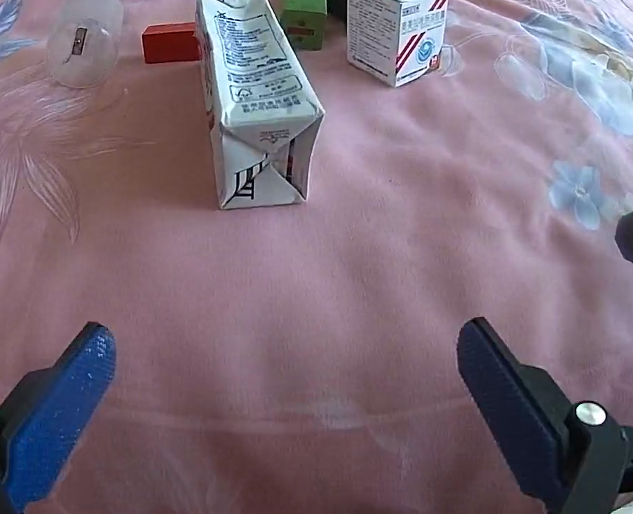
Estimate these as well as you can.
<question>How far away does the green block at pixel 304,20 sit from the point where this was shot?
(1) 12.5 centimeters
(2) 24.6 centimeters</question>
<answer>(2)</answer>
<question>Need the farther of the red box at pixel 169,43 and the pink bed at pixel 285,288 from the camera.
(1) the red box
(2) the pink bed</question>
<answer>(1)</answer>
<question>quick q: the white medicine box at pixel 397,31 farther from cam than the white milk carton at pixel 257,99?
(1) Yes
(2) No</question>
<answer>(1)</answer>
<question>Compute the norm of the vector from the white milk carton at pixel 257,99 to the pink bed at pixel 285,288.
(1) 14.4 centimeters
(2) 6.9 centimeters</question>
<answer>(2)</answer>
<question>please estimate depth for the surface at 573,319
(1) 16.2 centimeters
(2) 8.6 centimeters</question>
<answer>(1)</answer>
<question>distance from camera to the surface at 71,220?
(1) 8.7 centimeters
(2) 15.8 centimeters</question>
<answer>(2)</answer>
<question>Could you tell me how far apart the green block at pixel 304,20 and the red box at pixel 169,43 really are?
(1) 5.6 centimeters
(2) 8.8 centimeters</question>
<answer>(2)</answer>
